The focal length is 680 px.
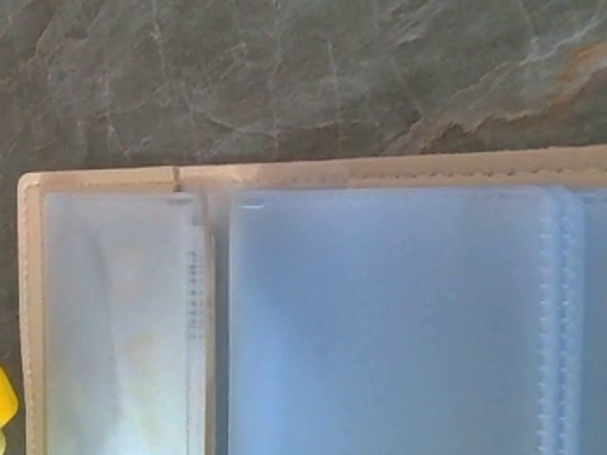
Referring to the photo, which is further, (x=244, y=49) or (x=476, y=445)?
(x=244, y=49)

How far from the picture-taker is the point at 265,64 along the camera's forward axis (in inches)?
5.17

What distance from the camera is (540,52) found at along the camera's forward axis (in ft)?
0.327

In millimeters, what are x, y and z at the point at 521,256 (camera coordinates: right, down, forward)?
(28, 4, 94)

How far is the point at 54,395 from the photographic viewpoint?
0.166 m

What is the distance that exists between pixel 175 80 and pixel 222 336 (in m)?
0.058

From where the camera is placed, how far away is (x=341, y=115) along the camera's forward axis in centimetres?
12.0

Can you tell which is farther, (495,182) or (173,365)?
(173,365)

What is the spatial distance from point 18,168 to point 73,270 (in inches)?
2.06

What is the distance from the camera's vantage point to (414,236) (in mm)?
103

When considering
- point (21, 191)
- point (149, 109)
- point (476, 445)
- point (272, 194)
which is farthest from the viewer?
point (21, 191)

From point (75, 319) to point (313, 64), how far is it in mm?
85

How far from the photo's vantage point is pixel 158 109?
15.2 centimetres

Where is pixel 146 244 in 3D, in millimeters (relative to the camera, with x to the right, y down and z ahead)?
(-34, 4, 141)

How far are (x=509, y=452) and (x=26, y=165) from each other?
0.499ft

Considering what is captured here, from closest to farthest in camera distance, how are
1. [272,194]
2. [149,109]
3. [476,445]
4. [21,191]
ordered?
[476,445] < [272,194] < [149,109] < [21,191]

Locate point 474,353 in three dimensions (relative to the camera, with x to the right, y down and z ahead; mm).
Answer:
(23, 18, 97)

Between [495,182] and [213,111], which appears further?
[213,111]

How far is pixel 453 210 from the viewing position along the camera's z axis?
0.100 meters

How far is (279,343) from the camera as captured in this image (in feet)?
0.392

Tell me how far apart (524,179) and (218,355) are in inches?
2.51

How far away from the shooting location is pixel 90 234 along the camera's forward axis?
154 mm
